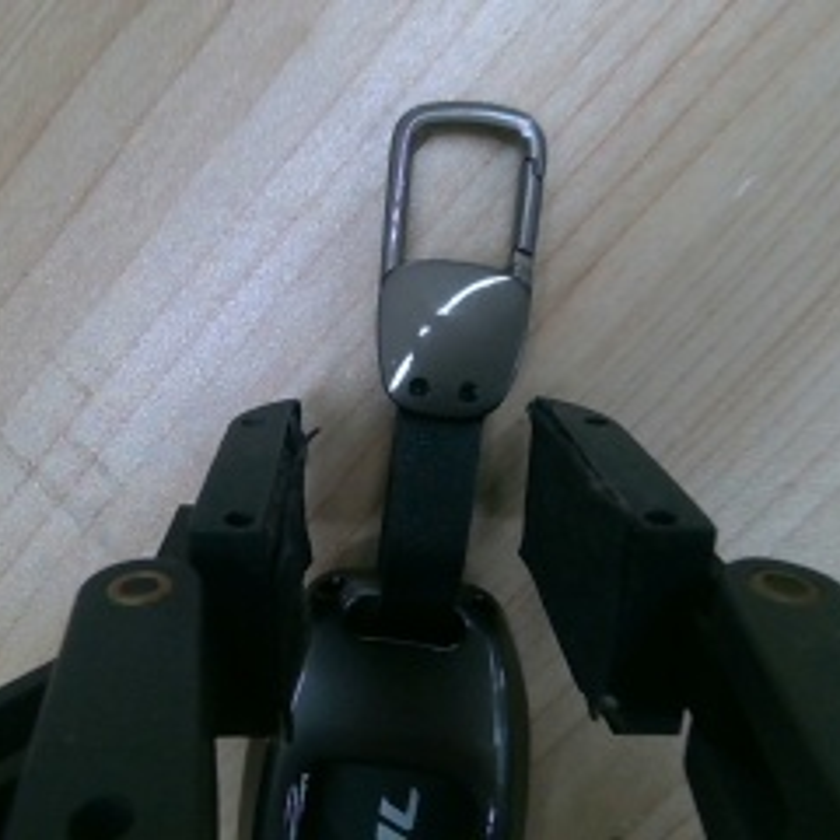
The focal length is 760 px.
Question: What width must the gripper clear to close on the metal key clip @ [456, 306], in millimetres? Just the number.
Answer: 21

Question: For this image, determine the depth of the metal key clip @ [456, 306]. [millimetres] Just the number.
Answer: 103

